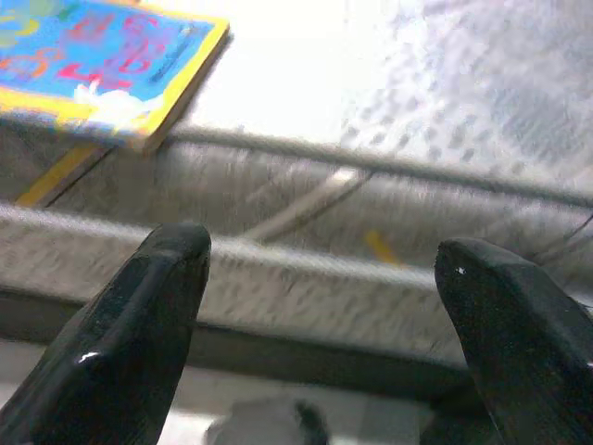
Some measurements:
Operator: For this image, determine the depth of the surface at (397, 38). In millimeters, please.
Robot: 322 mm
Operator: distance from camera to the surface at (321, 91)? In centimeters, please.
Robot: 26.0 cm
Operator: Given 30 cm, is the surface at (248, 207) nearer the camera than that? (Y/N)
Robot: Y
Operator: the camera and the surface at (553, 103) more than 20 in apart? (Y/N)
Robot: N
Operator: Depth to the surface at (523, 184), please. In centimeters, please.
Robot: 22.3 cm
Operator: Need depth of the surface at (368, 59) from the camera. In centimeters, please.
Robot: 29.4 cm
